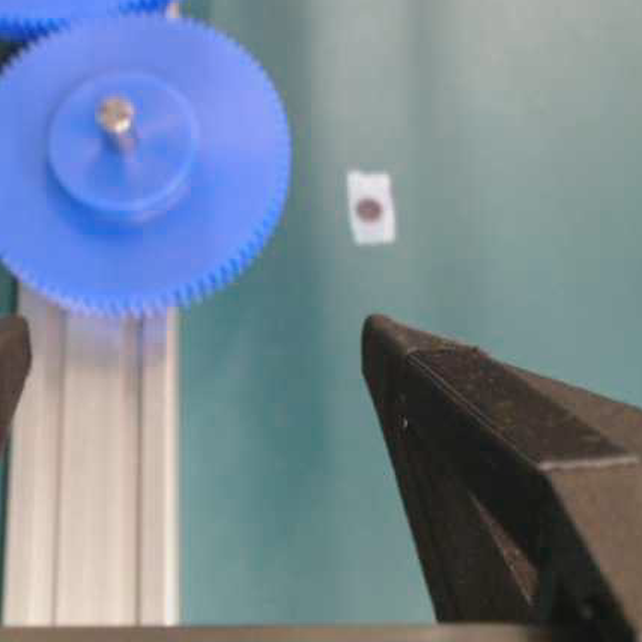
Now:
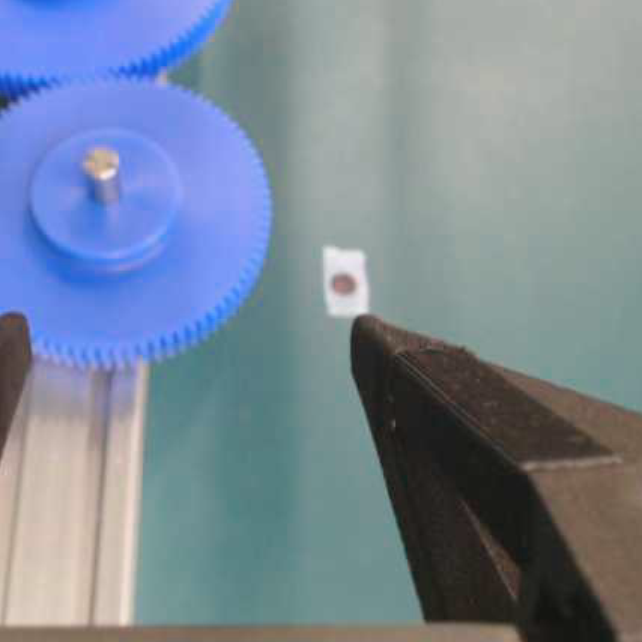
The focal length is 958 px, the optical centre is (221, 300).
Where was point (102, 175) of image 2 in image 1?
[117, 126]
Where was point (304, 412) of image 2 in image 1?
[335, 344]
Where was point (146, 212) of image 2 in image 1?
[164, 159]
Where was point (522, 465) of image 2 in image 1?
on the gripper
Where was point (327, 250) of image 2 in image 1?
[351, 174]
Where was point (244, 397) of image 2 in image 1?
[274, 332]
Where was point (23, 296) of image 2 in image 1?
[45, 250]
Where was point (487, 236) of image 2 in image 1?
[515, 151]
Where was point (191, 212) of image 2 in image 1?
[210, 155]
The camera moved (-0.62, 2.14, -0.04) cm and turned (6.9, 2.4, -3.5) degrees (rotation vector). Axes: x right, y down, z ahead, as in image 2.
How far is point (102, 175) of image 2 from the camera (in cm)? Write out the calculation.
In image 1: (117, 126)
Lens distortion: small
Without the rotation = (117, 126) rotated by (-6.9, -2.4, 3.5) degrees = (85, 235)
Shift in y = 235 - 175 = 60 px
Pixels from centre = 235 - 300 = -65 px
Depth = (focal length * move down - pixels from centre * move ahead) / shift = (958 * 2.14 - (-65) * (-0.04)) / 60 = (2050.12 - 2.6) / 60 = 2047.52 / 60 = 34.1 cm
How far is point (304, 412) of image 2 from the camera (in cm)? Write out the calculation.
In image 1: (335, 344)
Lens distortion: small
Without the rotation = (335, 344) rotated by (-6.9, -2.4, 3.5) degrees = (289, 466)
Shift in y = 466 - 412 = 54 px
Pixels from centre = 466 - 300 = 166 px
Depth = (focal length * move down - pixels from centre * move ahead) / shift = (958 * 2.14 - 166 * (-0.04)) / 54 = (2050.12 - (-6.64)) / 54 = 2056.76 / 54 = 38.1 cm
